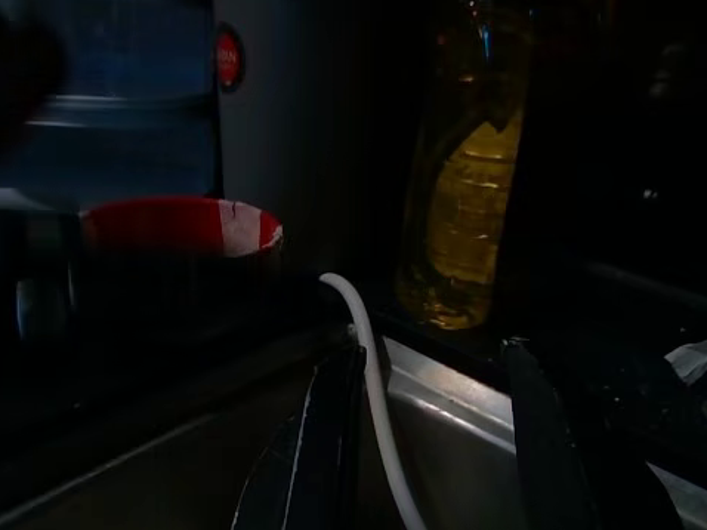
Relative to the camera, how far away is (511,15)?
0.338 meters

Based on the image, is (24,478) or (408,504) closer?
(24,478)

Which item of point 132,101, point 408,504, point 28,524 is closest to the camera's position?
point 28,524

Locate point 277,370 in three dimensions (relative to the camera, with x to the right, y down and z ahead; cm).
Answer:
(-5.0, 6.9, 39.4)

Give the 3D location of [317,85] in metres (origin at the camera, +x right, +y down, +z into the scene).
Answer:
(-0.024, -0.120, 0.400)

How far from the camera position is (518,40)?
0.342 m

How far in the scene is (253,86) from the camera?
1.333ft

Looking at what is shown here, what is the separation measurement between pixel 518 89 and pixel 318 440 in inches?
12.41

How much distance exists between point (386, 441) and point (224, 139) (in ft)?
0.808

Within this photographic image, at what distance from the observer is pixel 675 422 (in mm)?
307

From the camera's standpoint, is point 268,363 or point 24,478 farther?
point 268,363

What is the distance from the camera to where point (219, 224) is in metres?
0.412

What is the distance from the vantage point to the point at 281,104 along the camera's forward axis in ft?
1.329

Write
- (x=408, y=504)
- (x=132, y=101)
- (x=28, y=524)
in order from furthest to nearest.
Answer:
(x=132, y=101), (x=408, y=504), (x=28, y=524)

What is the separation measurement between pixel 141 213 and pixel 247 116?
9.8cm

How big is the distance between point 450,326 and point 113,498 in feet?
0.740

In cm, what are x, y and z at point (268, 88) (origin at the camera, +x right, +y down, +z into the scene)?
(-5.7, -11.9, 40.3)

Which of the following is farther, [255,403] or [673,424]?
[255,403]

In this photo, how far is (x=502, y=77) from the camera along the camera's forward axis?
351mm

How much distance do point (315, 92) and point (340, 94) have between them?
0.059ft

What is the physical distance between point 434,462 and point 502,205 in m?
0.168

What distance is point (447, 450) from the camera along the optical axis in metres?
0.364

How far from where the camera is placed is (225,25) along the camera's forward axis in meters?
0.407
